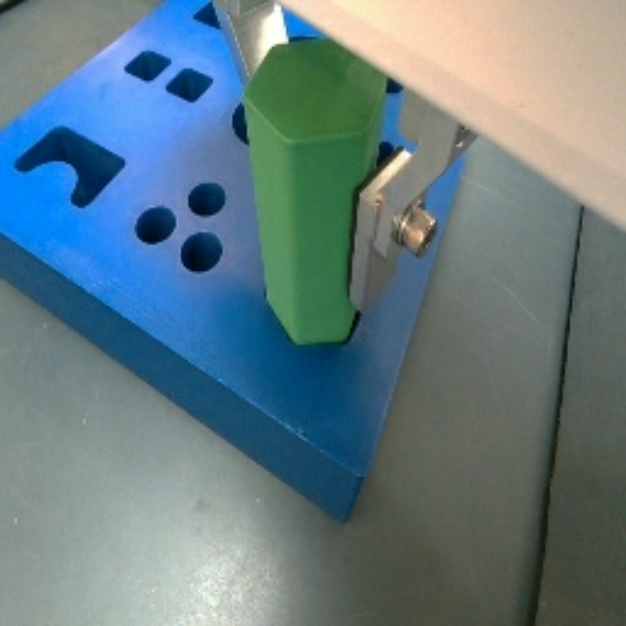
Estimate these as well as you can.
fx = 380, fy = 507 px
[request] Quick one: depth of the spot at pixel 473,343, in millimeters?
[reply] I'd say 218 millimeters.
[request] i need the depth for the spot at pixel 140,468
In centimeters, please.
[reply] Somewhere near 17.9 centimeters.
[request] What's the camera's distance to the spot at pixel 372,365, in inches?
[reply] Close to 6.0 inches.
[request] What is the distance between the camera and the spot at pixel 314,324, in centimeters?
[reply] 15.1 centimeters, roughly.
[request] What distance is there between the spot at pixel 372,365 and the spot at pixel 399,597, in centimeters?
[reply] approx 7.6 centimeters
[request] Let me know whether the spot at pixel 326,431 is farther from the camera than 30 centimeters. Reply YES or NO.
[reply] NO.
